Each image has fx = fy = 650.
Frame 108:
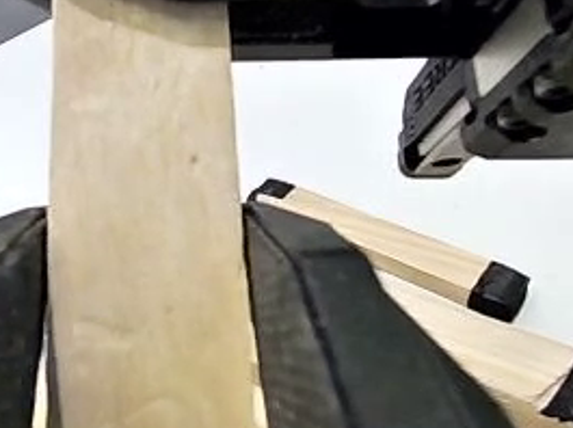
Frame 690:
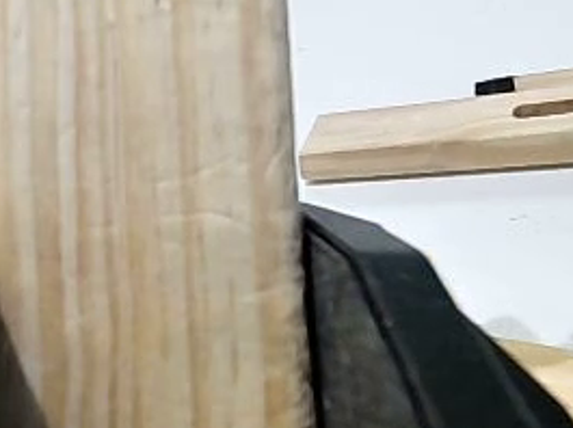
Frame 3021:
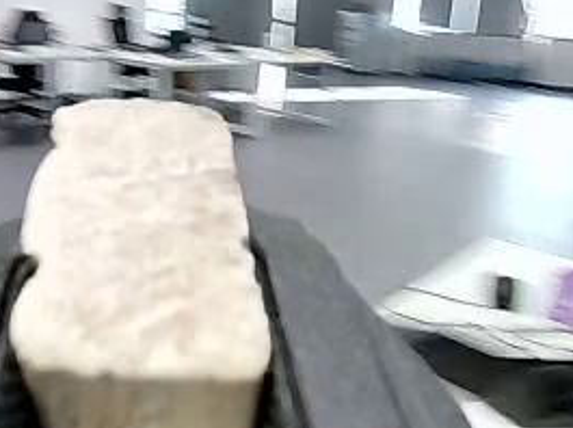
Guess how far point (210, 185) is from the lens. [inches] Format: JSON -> {"answer_in": 3.0}
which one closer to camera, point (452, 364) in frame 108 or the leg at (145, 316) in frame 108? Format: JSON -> {"answer": "point (452, 364) in frame 108"}
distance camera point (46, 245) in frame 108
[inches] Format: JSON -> {"answer_in": 3.5}
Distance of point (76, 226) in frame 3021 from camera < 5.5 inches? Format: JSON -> {"answer": true}
